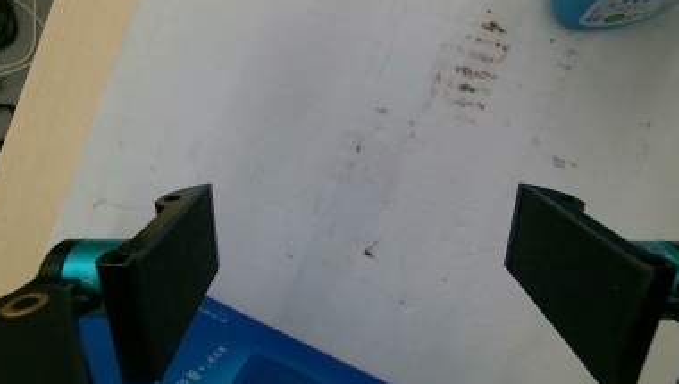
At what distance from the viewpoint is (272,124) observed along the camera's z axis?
29.0 centimetres

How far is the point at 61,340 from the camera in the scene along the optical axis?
0.175 feet

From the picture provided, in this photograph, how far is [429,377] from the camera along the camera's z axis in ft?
0.90

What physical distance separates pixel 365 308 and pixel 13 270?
31.5 cm

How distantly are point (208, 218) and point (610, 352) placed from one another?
96 mm

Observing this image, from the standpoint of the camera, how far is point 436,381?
0.900ft

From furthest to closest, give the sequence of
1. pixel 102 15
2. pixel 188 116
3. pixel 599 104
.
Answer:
pixel 102 15, pixel 188 116, pixel 599 104

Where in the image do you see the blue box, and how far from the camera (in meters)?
(263, 377), 0.218 meters

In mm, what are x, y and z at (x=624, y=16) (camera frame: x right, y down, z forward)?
(179, -110, 249)

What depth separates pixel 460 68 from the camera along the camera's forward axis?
0.28 meters

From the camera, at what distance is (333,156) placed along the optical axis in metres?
0.28

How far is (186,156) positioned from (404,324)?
0.677ft

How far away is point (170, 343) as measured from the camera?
78 millimetres

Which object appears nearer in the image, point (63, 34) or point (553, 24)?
point (553, 24)

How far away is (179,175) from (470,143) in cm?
21.8

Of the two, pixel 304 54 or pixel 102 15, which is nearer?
pixel 304 54

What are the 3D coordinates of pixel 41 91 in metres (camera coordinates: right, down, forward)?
(-0.263, -0.089, 0.335)

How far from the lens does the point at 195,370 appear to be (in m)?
0.20
